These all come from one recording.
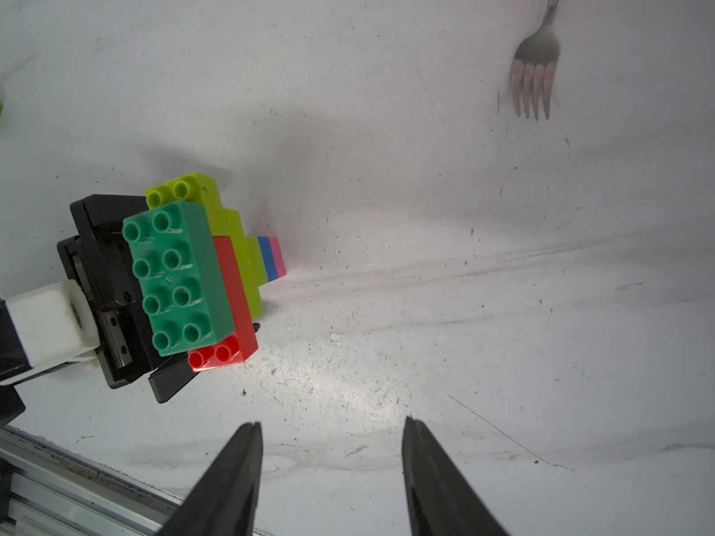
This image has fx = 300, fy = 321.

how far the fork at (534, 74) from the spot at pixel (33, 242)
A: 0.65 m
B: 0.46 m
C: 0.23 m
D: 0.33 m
B: 0.46 m
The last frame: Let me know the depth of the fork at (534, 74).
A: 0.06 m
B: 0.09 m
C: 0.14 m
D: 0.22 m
D: 0.22 m
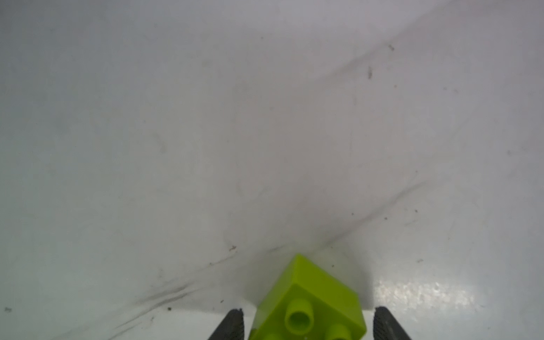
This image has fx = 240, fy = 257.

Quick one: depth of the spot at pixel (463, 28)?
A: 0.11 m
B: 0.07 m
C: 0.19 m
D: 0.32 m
B: 0.07 m
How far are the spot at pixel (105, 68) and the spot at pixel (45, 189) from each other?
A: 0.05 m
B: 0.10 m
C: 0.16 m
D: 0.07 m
A: 0.05 m
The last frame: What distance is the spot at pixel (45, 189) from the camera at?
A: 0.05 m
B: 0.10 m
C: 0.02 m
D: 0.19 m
B: 0.10 m
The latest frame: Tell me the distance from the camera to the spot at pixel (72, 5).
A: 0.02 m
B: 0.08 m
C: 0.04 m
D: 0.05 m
B: 0.08 m
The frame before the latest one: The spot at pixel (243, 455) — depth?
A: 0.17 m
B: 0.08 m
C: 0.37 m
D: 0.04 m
B: 0.08 m
